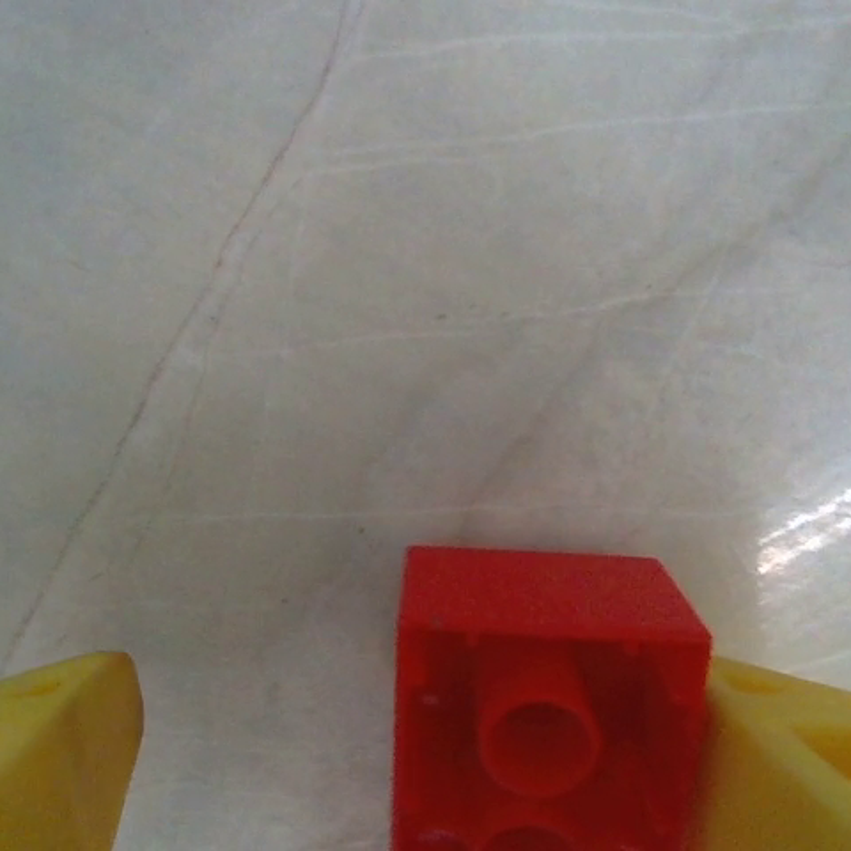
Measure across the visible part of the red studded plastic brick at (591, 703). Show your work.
Real size ≈ 3.1 cm
Edges: (398, 698), (704, 707)
Apparent size = √((704 − 398)² + (707 − 698)²) = 306 px
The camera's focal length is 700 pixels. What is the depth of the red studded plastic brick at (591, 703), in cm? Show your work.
Depth = focal length × real size / apparent size = 700 × 3.1 / 306 = 7.1 cm
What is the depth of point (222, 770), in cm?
10.4
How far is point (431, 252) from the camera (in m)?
0.084
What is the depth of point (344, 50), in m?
0.080
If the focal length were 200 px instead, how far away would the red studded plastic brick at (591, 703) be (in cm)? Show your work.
Depth = focal length × real size / apparent size = 200 × 3.1 / 306 = 2.0 cm
